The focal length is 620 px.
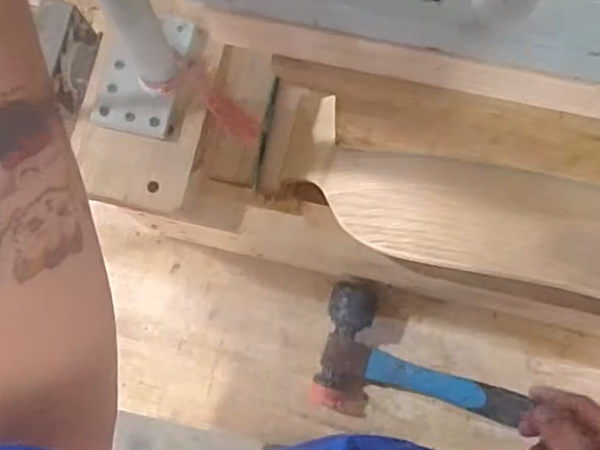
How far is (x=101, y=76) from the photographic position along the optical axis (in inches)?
19.63

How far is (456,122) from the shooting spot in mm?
408

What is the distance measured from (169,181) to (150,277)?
6.99 inches

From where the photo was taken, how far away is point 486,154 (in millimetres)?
450

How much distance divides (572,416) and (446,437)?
0.156 meters

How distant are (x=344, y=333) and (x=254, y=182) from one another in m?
0.177

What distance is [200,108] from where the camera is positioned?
0.502 m

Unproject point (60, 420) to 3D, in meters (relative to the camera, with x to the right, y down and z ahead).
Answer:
(-0.096, 0.078, 0.246)

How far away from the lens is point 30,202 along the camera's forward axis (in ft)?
0.728

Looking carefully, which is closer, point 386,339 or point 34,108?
point 34,108

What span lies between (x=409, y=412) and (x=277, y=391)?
0.139m

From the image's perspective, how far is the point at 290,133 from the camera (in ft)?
1.985

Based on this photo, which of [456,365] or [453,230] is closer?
[453,230]

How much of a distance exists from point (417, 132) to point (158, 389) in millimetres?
379

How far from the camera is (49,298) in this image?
0.233 m

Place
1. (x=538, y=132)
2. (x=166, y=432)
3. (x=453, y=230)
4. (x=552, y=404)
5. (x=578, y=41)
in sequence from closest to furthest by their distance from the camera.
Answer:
(x=578, y=41) → (x=538, y=132) → (x=453, y=230) → (x=552, y=404) → (x=166, y=432)

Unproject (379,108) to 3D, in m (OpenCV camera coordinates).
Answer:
(0.055, -0.080, 0.422)

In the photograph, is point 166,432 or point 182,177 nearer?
point 182,177

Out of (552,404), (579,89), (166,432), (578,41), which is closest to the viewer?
(578,41)

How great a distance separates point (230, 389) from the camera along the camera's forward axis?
646mm

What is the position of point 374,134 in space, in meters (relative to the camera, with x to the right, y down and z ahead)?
(0.057, -0.069, 0.473)

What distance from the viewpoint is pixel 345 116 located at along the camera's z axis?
455mm

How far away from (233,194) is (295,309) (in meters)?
0.145
